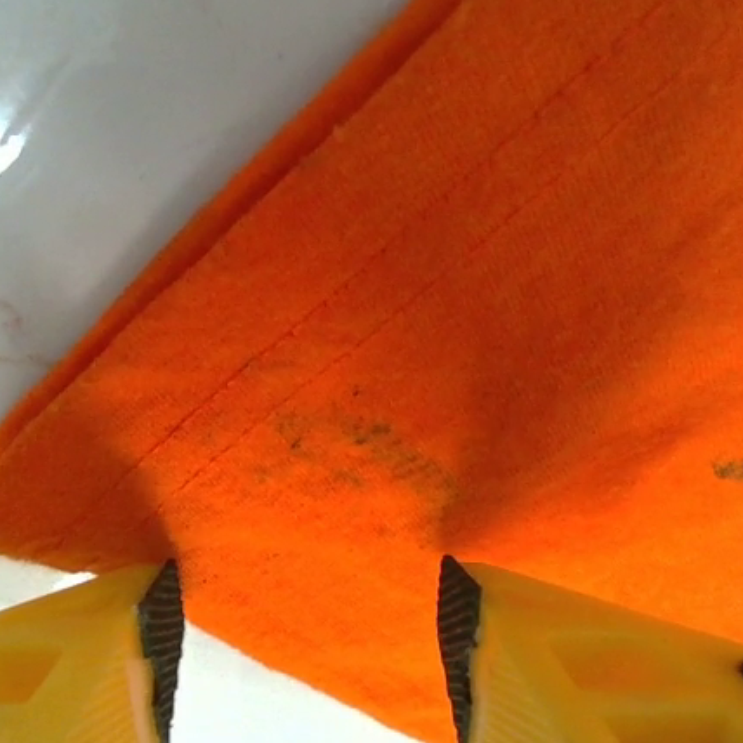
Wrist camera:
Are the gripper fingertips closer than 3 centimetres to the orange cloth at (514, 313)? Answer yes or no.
no

